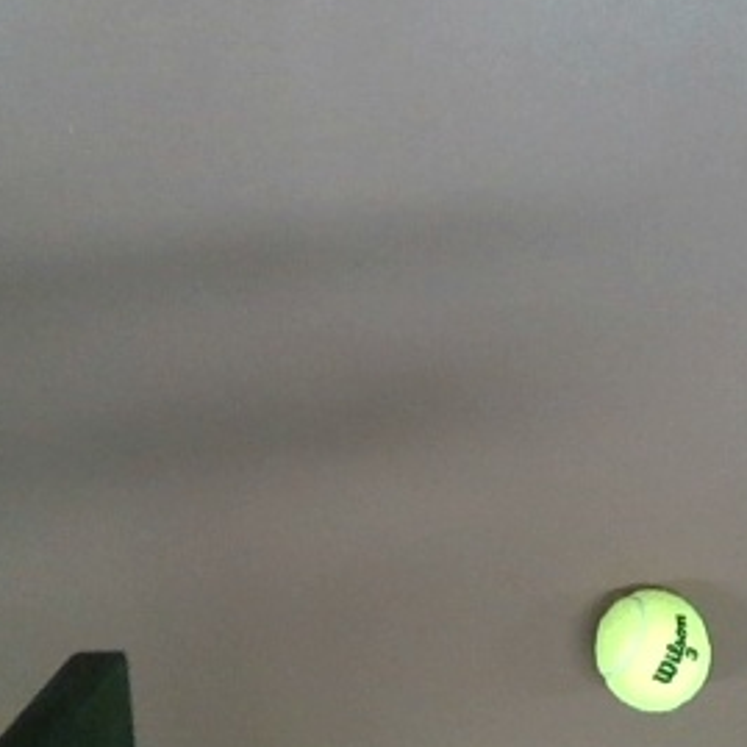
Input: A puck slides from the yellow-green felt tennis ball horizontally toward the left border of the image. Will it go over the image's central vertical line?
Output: yes
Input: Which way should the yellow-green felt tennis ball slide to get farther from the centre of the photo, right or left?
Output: right
